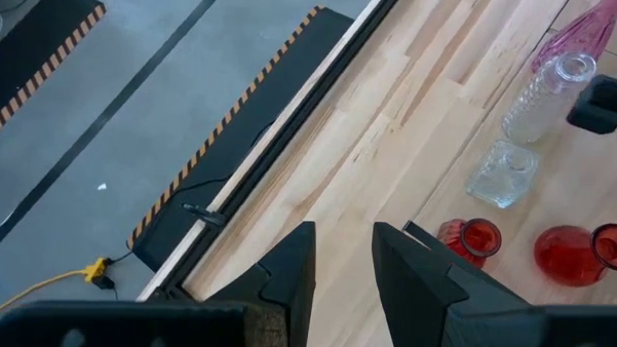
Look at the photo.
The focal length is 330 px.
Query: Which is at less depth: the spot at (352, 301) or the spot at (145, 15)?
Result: The spot at (352, 301)
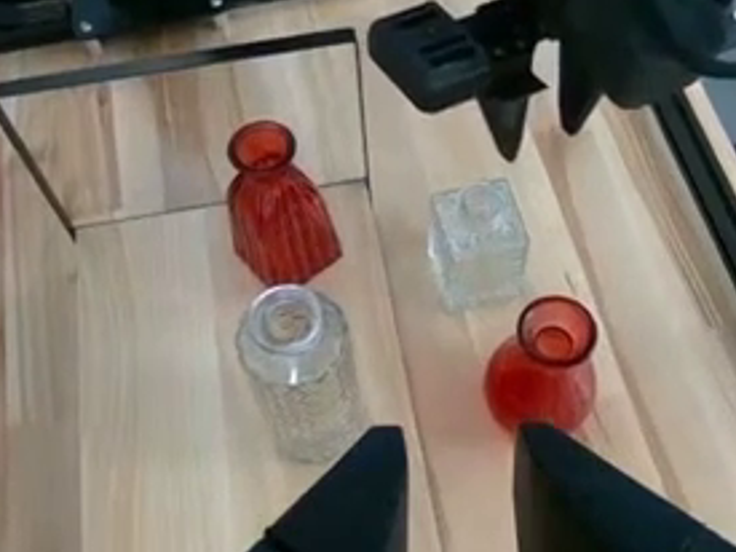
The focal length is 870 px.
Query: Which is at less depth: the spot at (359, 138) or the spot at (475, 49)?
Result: The spot at (475, 49)
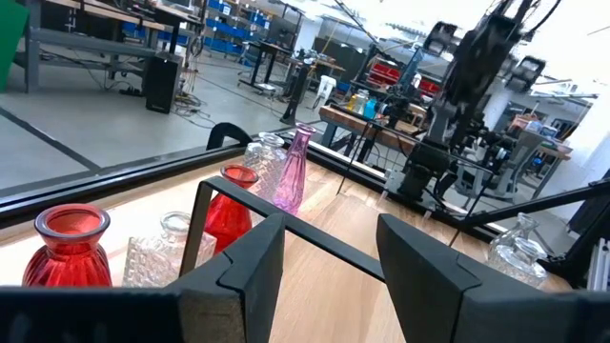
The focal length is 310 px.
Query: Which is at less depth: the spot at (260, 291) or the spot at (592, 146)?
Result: The spot at (260, 291)
